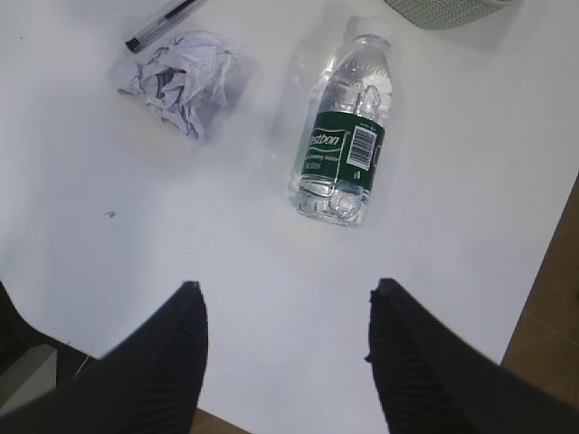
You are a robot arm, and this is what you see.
width across the bottle located at column 335, row 184: 55 millimeters
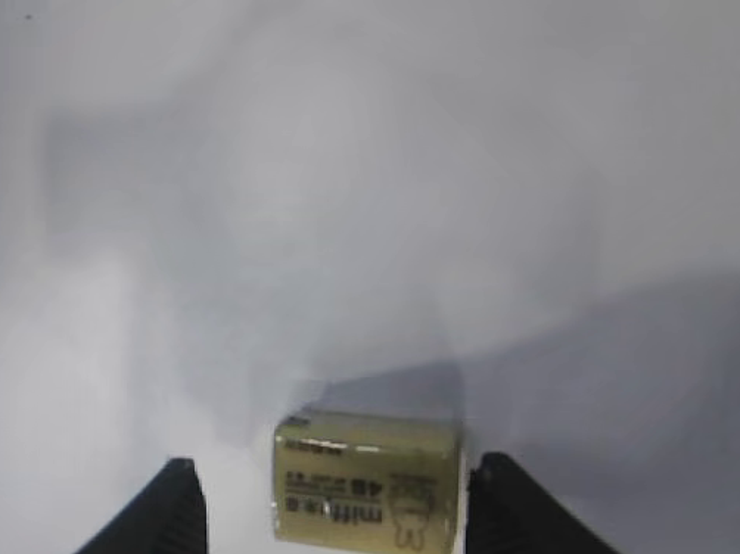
width across the small yellowish eraser located at column 361, row 482: 28 millimeters
